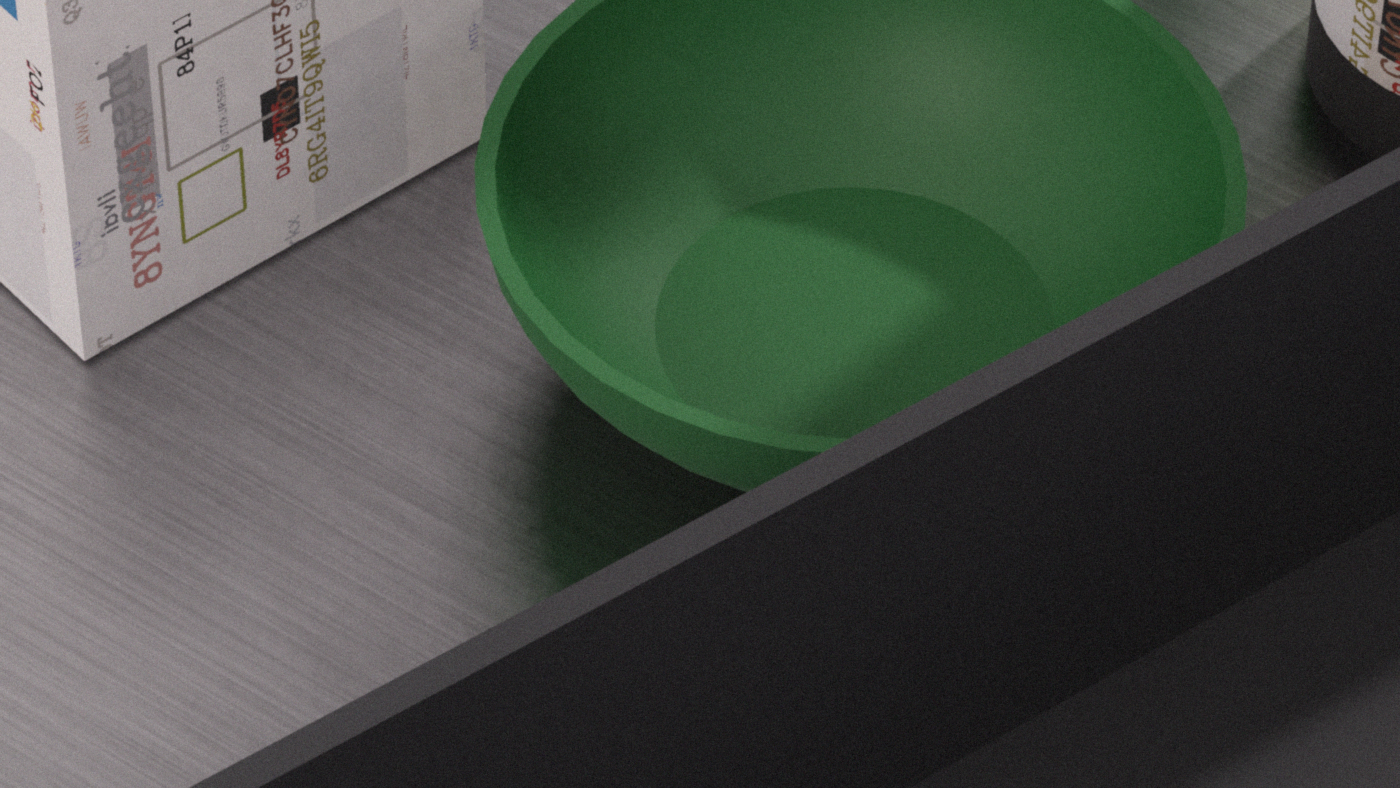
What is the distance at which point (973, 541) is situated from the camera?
2.372 feet

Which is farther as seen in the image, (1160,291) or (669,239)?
(669,239)

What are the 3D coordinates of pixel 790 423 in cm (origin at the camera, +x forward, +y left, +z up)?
(79.9, -1.3, -0.4)

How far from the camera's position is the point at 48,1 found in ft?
2.49

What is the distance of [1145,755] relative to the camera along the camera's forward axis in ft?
2.48

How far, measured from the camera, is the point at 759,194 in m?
0.83

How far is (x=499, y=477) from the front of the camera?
31.35 inches

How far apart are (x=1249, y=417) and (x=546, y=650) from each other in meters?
0.12

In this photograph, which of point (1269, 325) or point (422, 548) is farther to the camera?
point (422, 548)

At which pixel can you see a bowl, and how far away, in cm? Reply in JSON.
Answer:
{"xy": [834, 202], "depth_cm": 83.1}

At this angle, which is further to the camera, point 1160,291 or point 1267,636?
point 1267,636

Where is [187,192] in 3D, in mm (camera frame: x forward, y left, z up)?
(804, 76, 30)

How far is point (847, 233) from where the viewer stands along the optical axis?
2.711 feet

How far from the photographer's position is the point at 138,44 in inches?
30.61

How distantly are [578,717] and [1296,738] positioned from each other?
0.12 m

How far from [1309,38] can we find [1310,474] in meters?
0.11

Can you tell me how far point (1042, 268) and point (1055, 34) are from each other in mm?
36

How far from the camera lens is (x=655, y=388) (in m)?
0.80
